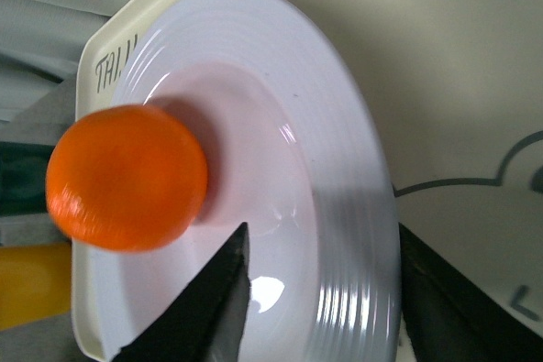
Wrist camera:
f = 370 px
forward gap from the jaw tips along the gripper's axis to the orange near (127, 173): 4.5 centimeters
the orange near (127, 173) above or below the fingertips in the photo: above
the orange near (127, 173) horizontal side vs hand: left
